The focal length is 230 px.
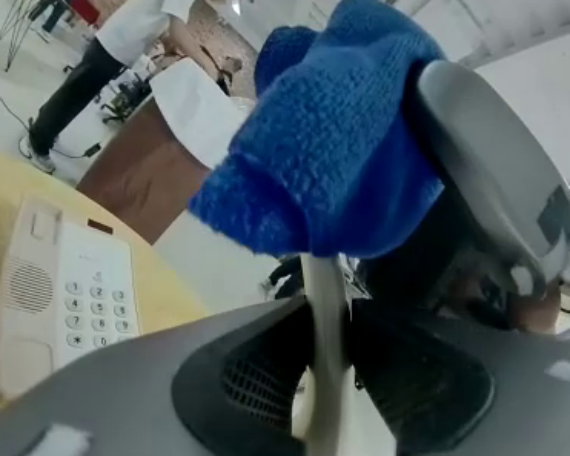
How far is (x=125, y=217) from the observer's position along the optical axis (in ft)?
2.836

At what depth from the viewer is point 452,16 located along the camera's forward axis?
0.903m

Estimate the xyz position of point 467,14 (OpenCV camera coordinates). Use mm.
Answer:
(1280, -1525, 908)

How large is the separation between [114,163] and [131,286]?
28.05 inches

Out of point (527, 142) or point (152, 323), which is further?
point (152, 323)

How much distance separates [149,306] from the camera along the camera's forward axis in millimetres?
334

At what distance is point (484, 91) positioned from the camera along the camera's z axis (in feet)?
0.183

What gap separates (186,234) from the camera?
2309 mm

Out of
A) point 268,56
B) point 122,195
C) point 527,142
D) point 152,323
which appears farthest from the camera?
point 122,195

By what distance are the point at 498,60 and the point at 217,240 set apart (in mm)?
3123

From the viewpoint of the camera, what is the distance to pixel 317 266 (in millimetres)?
77

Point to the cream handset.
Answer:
(29, 292)

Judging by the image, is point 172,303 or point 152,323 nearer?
point 152,323

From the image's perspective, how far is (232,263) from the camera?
8.069 ft

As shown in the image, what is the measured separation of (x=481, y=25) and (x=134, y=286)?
237.5 cm

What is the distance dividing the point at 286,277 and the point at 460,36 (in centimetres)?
273.0

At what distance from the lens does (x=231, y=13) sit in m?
3.336

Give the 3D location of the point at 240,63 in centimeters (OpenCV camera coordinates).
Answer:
(-92.9, -297.7, 365.4)
